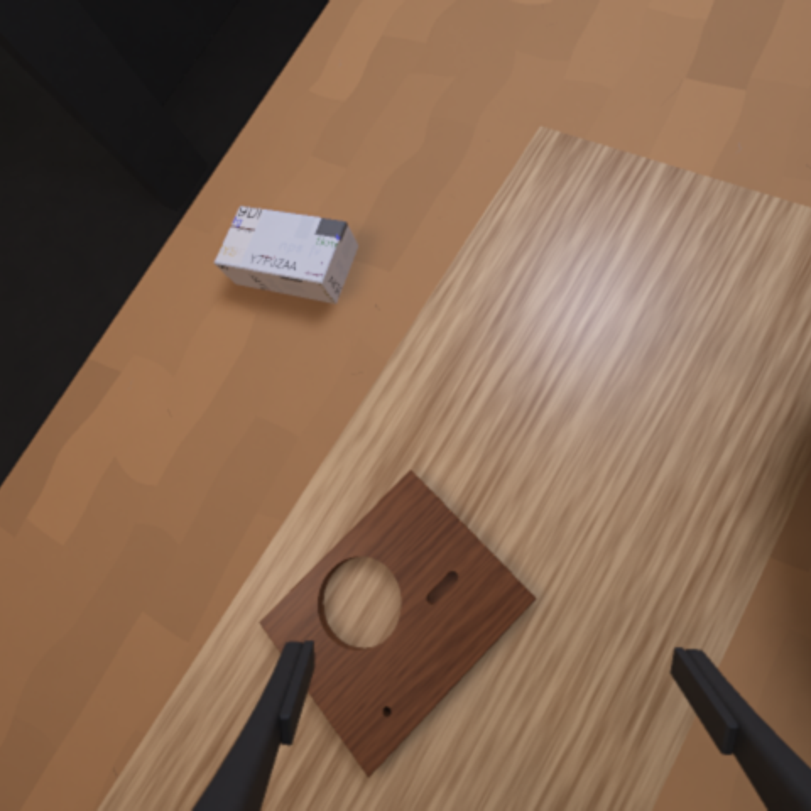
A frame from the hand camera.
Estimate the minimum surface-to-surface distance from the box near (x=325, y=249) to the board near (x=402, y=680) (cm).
11.7 cm

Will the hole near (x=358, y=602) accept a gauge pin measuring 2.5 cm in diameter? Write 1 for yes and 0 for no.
1

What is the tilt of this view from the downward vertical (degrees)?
22 degrees

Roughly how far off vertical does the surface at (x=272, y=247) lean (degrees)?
90 degrees

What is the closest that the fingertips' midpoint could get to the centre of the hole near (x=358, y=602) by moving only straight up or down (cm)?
7.0 cm

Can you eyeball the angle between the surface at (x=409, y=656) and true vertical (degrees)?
90 degrees

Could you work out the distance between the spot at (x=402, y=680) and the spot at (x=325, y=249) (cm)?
23.0 cm

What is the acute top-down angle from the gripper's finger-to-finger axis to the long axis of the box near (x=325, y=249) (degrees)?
17 degrees

